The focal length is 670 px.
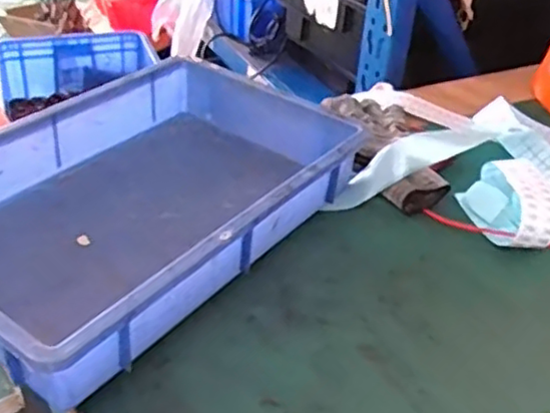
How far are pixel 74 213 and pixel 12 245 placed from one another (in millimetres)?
70

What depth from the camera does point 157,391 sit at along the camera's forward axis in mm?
518

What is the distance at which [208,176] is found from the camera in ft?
2.420

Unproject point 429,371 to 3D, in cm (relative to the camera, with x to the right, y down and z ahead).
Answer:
(12.6, 13.4, 55.2)

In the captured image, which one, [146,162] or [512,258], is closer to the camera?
[512,258]

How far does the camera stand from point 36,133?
0.680 m

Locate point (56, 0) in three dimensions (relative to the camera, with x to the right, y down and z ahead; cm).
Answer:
(-66.3, -62.5, 199.0)

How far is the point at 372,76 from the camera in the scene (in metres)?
1.004

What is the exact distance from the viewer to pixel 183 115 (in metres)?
0.845

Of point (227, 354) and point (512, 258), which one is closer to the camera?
point (227, 354)

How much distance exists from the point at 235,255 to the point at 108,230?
0.154 metres

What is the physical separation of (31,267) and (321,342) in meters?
0.268

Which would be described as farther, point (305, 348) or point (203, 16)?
point (203, 16)

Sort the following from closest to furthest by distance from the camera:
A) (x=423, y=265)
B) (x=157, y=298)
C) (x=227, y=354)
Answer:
(x=157, y=298) → (x=227, y=354) → (x=423, y=265)

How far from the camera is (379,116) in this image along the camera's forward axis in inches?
32.22

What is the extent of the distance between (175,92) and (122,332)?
16.58 inches

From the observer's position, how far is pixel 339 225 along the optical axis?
693 mm

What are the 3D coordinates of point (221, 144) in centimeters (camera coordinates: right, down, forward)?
(-6.4, -7.4, 79.2)

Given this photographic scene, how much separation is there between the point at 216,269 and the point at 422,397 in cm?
19.4

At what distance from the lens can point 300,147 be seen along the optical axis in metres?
0.775

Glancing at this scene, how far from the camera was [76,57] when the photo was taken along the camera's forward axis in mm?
1778

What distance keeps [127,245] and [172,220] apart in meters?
0.058

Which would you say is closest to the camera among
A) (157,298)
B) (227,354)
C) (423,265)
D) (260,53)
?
(157,298)
